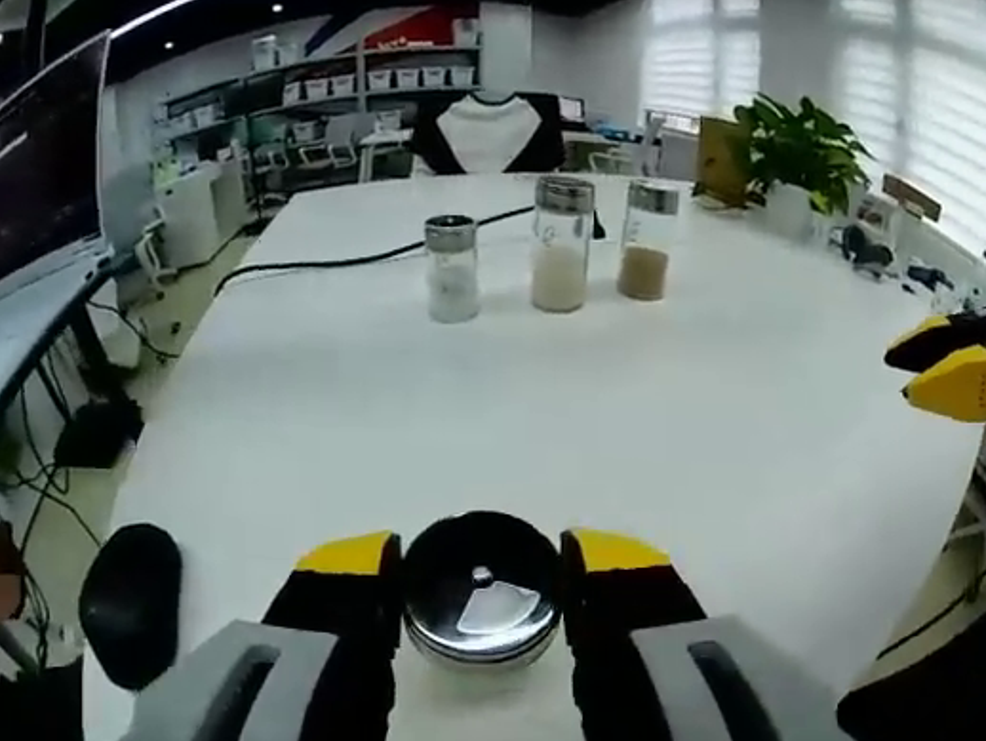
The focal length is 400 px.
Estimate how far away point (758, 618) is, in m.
0.133
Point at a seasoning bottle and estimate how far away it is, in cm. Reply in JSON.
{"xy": [562, 199], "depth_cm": 31.7}
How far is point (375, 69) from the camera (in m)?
3.677
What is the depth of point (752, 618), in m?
0.134
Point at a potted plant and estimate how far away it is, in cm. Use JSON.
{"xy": [800, 157], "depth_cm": 62.8}
